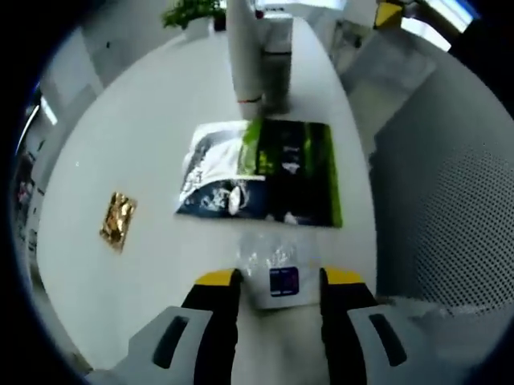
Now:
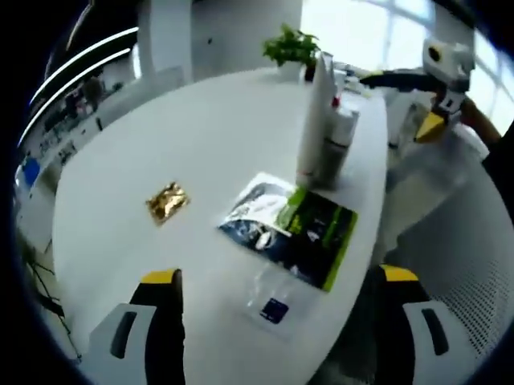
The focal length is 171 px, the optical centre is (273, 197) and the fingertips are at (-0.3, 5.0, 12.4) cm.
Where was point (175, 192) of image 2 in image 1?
[119, 201]
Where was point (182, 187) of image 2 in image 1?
[124, 193]
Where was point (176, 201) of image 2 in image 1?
[125, 212]
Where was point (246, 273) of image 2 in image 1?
[233, 248]
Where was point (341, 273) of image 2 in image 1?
[343, 196]
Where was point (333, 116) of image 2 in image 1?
[261, 25]
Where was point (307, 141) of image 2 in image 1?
[241, 63]
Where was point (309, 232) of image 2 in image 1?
[285, 164]
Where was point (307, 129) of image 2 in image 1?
[237, 51]
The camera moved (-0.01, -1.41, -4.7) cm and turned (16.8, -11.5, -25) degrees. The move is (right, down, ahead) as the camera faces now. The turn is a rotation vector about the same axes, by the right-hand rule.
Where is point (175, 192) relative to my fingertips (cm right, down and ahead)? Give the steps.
In image 1: (119, 201)
Lens distortion: too large to triangulate
Estimated depth ≈ 23.6 cm
Right of the camera ≈ -15.4 cm
Down from the camera ≈ -0.8 cm
Offset = (right, down, depth) − fingertips = (-15.4, -0.8, 23.6) − (-0.3, 5.0, 12.4) = (-15.1, -5.8, 11.2) cm
Between the fingers? no
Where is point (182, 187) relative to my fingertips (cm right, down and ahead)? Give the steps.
In image 1: (124, 193)
Lens distortion: too large to triangulate
Estimated depth ≈ 24.3 cm
Right of the camera ≈ -14.5 cm
Down from the camera ≈ -1.6 cm
Offset = (right, down, depth) − fingertips = (-14.5, -1.6, 24.3) − (-0.3, 5.0, 12.4) = (-14.2, -6.6, 11.9) cm
Between the fingers? no
